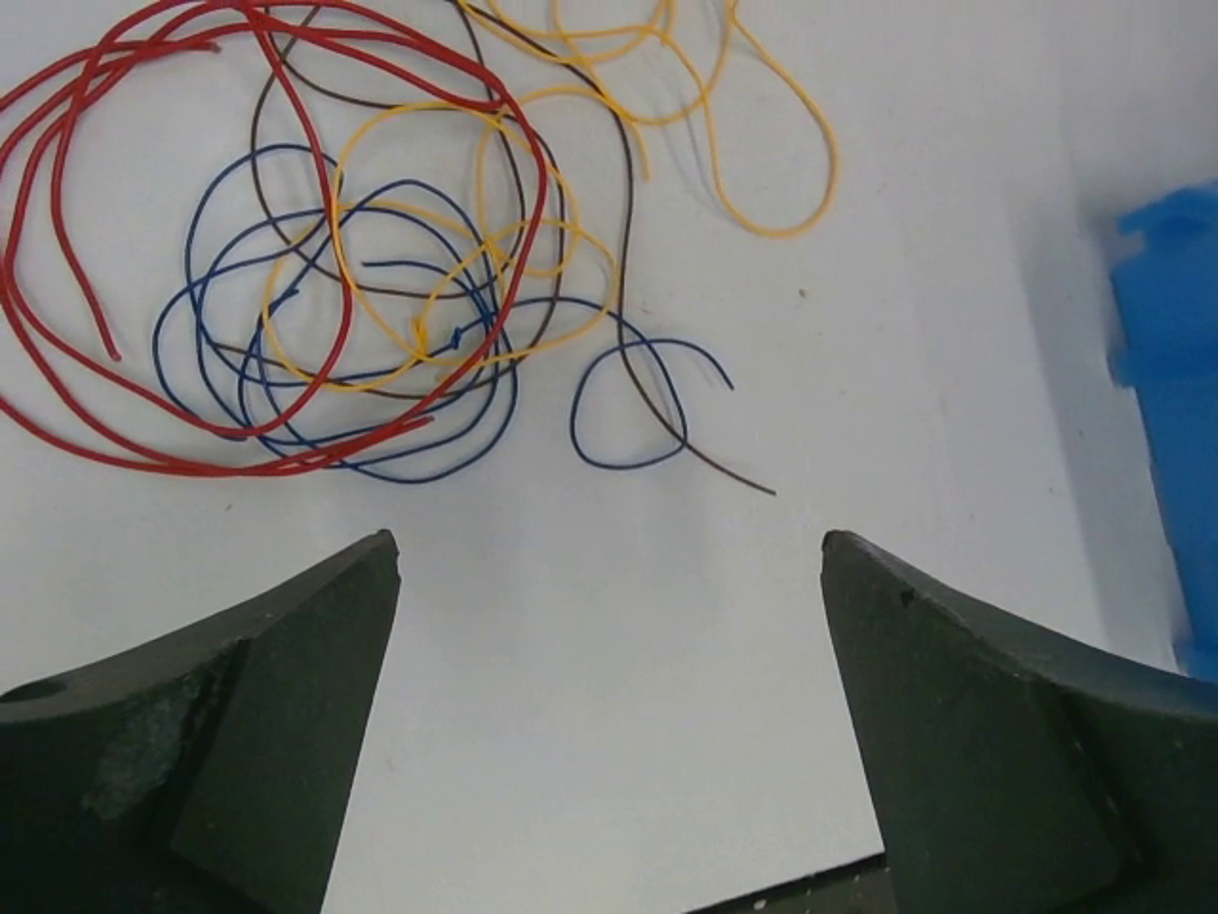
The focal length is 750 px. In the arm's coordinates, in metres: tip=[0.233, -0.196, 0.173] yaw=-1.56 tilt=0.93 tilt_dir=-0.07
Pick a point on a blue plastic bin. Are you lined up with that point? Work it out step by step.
Blue plastic bin: at (1165, 284)
Going straight down, the gripper lands at: (571, 521)
Gap right in the picture ~ 0.247 m
Gap up in the picture ~ 0.096 m
Picture right, in the arm's axes = (cos(yaw), sin(yaw)) = (cos(-1.56), sin(-1.56)) = (0.011, -1.000)
Picture up, in the arm's axes = (-sin(yaw), cos(yaw)) = (1.000, 0.011)
Move = gap right * picture right + gap up * picture up = 0.247 * (0.011, -1.000) + 0.096 * (1.000, 0.011) = (0.099, -0.246) m
Target = tip + move = (0.233, -0.196) + (0.099, -0.246) = (0.332, -0.442) m
Distance to move = sqrt(0.099**2 + (-0.246)**2) = 0.265 m
Lined up (within 0.02 m)? 0.265 >= 0.02, so no
